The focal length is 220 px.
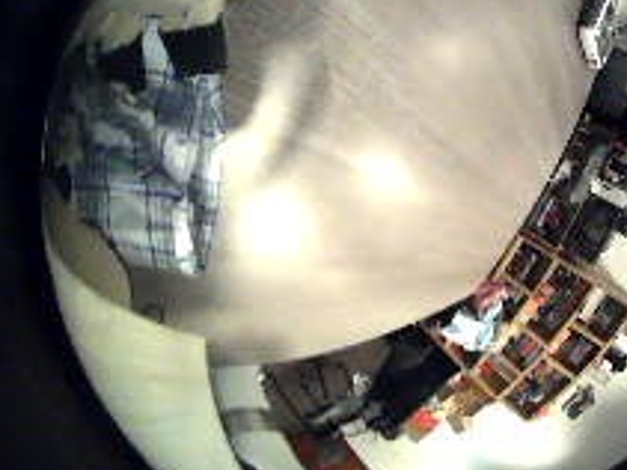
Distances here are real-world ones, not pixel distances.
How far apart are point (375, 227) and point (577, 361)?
82.48 inches

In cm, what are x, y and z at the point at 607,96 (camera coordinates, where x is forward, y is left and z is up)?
(26.9, -140.4, 68.7)

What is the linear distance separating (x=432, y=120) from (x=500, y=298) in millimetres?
1529

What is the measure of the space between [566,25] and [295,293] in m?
0.595

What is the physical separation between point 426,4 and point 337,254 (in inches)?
10.31

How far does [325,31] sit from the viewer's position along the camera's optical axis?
0.127 meters

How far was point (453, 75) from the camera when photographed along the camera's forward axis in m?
0.154

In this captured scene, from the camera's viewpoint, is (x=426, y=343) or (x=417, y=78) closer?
(x=417, y=78)

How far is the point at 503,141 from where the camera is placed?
0.719ft

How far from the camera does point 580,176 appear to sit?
890mm

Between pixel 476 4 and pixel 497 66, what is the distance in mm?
85

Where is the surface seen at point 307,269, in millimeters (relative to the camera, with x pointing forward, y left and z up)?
(258, 7, -36)

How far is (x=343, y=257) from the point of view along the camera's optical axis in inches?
10.34

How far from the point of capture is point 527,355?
1.271 m

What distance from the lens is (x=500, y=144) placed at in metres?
0.220

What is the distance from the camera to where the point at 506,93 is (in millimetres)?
170

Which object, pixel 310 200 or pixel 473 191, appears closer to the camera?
pixel 310 200

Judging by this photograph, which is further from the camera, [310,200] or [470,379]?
[470,379]

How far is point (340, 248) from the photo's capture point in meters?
0.253

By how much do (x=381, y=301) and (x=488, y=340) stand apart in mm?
1312

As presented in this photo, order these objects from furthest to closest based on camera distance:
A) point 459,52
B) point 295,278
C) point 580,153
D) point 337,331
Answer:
1. point 580,153
2. point 337,331
3. point 295,278
4. point 459,52

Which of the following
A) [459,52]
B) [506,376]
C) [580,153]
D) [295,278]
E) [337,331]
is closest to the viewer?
[459,52]

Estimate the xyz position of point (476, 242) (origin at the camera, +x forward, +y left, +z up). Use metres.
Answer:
(0.350, -0.298, -0.028)
